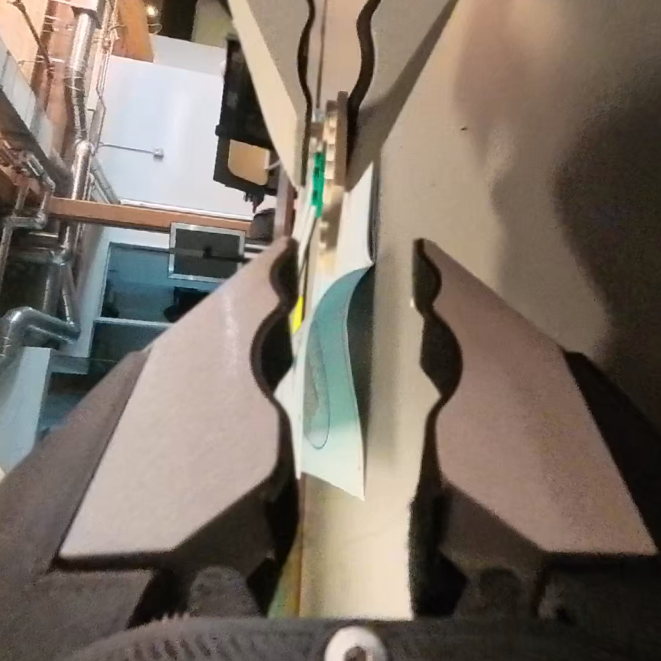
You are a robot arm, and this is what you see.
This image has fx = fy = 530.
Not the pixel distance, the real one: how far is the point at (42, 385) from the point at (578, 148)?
546.0 centimeters
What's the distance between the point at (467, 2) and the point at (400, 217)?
9.3 centimeters
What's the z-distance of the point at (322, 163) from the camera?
14.3 centimeters
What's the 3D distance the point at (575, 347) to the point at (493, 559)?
6.0 centimeters
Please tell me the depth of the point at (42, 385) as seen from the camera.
491.0 centimeters
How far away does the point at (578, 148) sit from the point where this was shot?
11.5 centimeters
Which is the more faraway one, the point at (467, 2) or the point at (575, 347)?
the point at (467, 2)
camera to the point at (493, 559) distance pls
6.9 centimeters
